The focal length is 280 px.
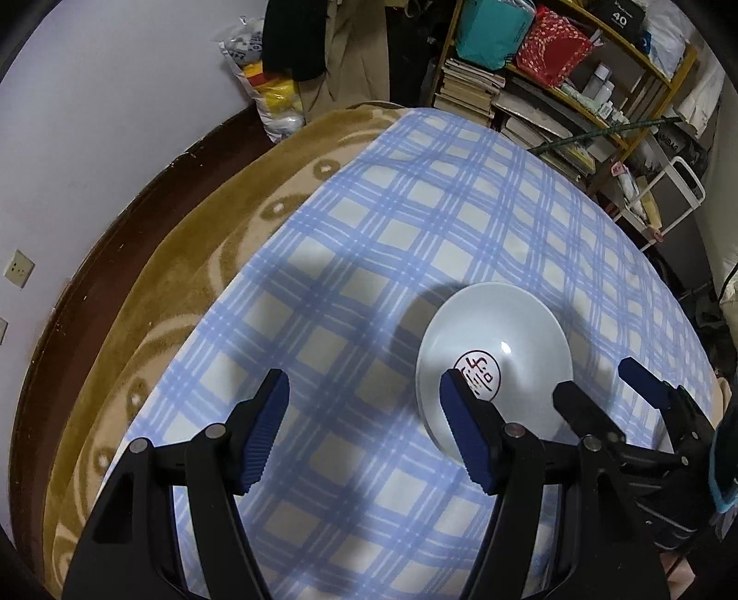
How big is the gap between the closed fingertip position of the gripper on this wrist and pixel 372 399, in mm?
59

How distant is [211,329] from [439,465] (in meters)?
0.191

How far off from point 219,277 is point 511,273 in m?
0.250

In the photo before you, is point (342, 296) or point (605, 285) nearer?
point (342, 296)

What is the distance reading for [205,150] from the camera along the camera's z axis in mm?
776

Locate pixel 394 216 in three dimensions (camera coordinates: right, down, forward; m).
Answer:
(0.025, -0.074, 0.242)

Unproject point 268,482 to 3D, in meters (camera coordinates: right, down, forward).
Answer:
(-0.063, 0.118, 0.150)

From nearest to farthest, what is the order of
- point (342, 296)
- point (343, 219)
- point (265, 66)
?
point (342, 296) → point (343, 219) → point (265, 66)

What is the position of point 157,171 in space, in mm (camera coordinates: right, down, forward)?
(-673, -417, 670)

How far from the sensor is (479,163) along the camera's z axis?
287 mm

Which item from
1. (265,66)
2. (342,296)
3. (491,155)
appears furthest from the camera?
(265,66)

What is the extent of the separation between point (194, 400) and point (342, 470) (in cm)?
11.5

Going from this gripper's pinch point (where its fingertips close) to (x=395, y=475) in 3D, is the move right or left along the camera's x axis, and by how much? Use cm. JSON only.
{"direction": "right", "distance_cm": 2.0}

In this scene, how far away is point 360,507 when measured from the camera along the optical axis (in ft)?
0.492

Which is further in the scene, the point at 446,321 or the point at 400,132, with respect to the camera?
the point at 400,132

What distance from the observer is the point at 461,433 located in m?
0.085

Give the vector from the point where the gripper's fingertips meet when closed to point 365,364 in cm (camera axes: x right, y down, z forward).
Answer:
(0.0, 0.9, 6.0)

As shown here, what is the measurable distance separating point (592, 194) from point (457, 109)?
0.588 m

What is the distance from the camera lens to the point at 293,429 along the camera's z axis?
0.167 meters

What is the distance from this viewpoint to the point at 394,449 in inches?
6.63

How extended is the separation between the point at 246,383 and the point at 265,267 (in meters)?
0.091

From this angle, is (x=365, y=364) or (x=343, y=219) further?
(x=343, y=219)

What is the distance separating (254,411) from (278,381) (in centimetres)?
2.0

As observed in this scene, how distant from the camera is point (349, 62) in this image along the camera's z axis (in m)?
0.650

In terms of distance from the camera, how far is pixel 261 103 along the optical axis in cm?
72.3

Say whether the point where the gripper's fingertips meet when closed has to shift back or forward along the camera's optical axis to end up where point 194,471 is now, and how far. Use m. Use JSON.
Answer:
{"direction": "back", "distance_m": 0.077}

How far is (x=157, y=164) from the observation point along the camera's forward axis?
648 millimetres
